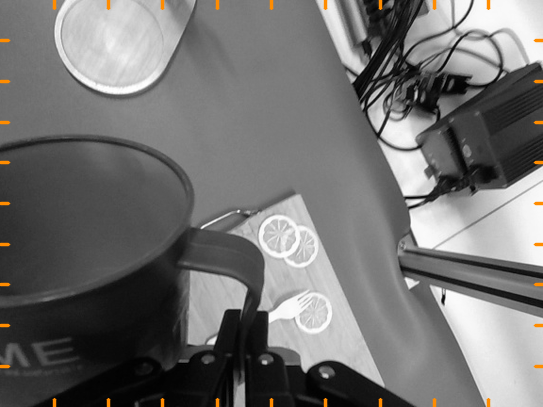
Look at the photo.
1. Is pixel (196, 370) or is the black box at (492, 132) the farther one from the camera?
the black box at (492, 132)
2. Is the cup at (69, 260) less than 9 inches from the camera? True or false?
true
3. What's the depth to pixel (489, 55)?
25.8 inches
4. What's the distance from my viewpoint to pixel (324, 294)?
20.8 inches
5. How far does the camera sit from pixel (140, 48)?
18.3 inches
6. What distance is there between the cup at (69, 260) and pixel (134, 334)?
2.9 inches
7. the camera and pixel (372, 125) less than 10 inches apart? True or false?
false
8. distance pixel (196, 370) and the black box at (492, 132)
20.8 inches
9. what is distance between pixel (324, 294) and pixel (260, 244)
4.8 inches
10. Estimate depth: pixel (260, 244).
19.6 inches
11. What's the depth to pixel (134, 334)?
4.3 inches
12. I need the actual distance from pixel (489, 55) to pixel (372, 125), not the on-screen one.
11.1 inches
